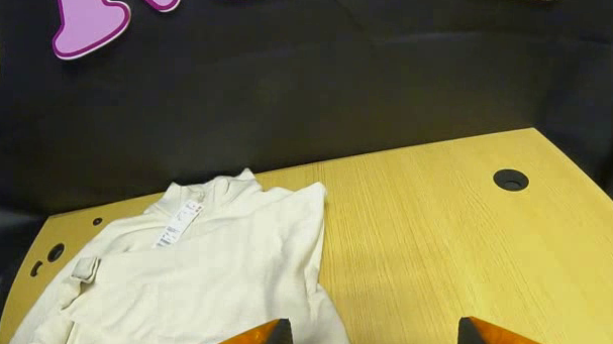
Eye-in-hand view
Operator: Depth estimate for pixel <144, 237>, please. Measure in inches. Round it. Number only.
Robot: 18
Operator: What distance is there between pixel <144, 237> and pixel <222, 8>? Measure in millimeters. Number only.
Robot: 391
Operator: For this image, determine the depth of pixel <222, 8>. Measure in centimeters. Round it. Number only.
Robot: 32
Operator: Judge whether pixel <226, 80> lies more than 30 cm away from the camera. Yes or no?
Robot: yes
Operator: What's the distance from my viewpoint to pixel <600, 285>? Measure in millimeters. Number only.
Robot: 230
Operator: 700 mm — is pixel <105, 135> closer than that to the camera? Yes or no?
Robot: yes
